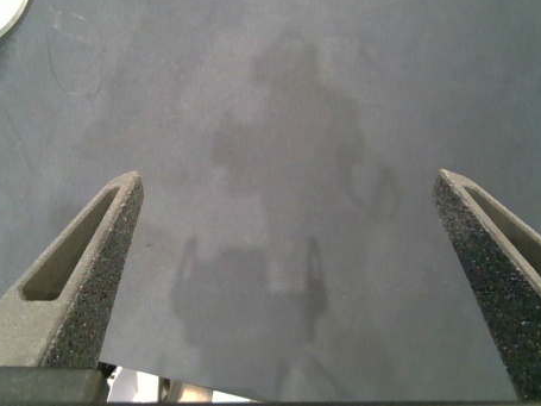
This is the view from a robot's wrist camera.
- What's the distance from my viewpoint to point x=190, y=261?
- About 0.328 m.
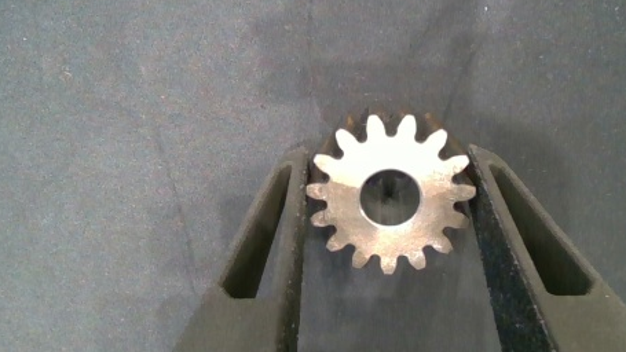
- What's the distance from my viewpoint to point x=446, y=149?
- About 0.119 m.
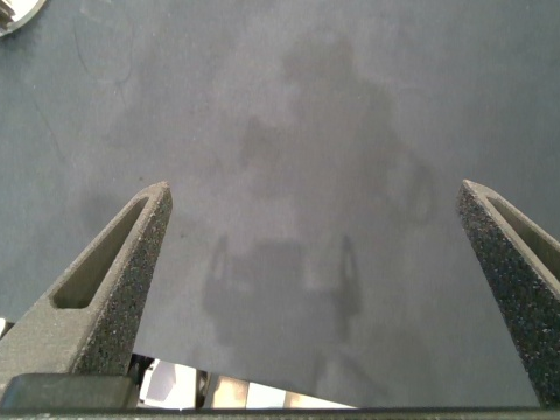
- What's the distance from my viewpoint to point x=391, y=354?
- About 0.317 m.
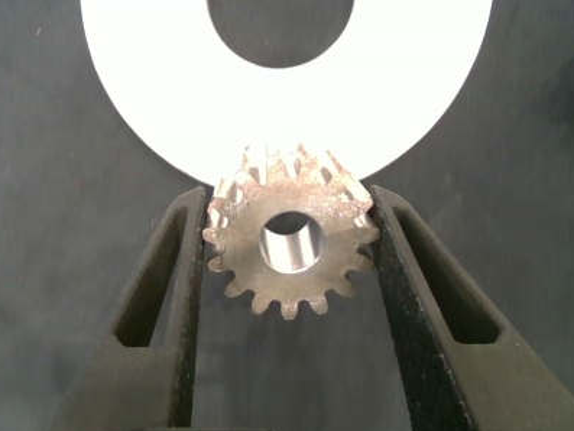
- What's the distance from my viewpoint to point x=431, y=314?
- About 0.083 m.
